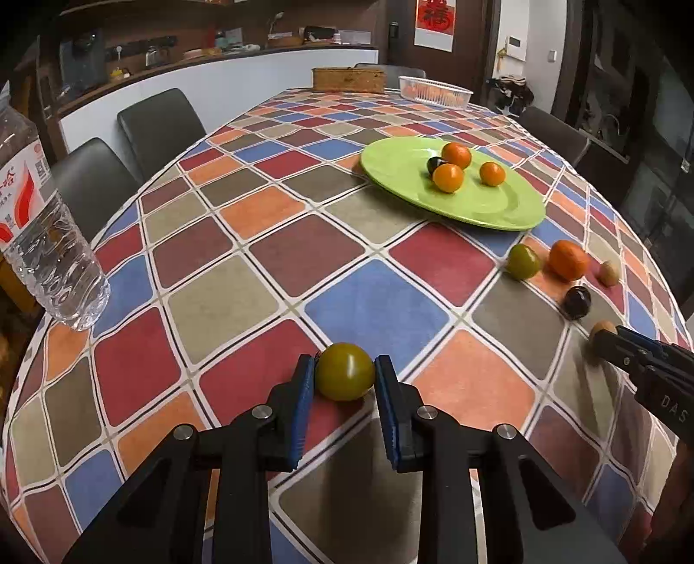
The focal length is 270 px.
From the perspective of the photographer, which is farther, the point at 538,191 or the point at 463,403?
the point at 538,191

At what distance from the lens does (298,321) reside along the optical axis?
0.16 m

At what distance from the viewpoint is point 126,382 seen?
12.2 cm

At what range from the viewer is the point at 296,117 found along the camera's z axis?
0.47 m

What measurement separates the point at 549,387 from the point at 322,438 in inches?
5.58

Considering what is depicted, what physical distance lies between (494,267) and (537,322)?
57 millimetres

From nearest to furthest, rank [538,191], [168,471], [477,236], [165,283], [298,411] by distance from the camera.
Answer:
[168,471] < [298,411] < [165,283] < [477,236] < [538,191]

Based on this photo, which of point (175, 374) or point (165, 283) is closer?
point (175, 374)

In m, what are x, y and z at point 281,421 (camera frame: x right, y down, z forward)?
(-0.019, 0.039, 0.074)

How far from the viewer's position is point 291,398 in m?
0.08

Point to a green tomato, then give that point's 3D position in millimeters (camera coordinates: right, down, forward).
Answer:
[344,370], at (0, 32, 108)

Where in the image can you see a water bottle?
[39,226]

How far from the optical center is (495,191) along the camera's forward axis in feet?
0.87

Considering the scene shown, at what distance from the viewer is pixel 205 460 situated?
5.8 centimetres

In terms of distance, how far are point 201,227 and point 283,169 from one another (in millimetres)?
126

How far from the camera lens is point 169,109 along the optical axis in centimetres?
66.4

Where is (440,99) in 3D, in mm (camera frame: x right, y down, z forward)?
(303, -615, 631)

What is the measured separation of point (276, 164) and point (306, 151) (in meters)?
0.05

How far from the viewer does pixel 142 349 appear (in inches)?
5.41
